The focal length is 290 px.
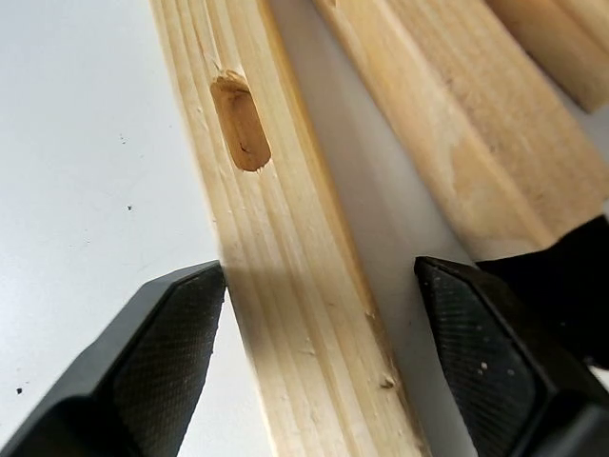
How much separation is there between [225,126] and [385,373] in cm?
8.6

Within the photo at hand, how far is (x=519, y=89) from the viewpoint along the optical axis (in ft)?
0.232

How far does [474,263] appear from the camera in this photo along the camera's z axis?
97 millimetres

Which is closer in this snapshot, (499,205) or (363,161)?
(499,205)

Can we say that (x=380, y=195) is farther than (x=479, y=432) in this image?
Yes

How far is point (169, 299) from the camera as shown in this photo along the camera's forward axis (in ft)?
0.217

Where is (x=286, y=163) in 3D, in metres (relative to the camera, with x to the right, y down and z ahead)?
(-0.008, -0.025, 0.087)

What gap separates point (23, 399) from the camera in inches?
3.86

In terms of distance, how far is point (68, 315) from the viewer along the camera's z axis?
10.2cm

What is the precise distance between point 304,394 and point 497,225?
0.069m

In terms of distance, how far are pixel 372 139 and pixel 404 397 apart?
84 mm

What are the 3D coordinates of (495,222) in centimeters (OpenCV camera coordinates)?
(4.9, -0.7, 7.9)

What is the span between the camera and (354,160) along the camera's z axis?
0.105 metres

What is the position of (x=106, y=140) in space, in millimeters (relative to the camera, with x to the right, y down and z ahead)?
(-80, -41, 112)

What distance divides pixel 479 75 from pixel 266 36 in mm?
70

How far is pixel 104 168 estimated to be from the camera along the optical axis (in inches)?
4.34

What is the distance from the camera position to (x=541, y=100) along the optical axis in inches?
2.74

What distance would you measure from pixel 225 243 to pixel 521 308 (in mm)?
77

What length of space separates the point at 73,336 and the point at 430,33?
0.481ft

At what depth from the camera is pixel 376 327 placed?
0.078 meters

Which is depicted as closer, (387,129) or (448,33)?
(448,33)
